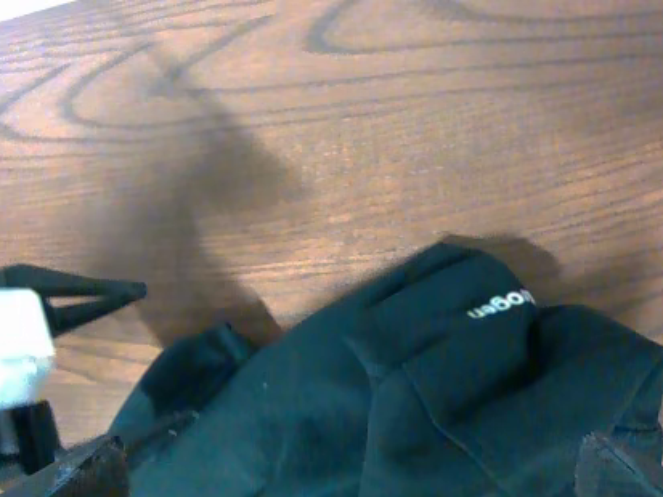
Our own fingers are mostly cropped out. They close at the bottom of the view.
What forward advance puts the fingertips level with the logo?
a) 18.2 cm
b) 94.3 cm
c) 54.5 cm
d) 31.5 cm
a
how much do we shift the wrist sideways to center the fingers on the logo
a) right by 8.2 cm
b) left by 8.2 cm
a
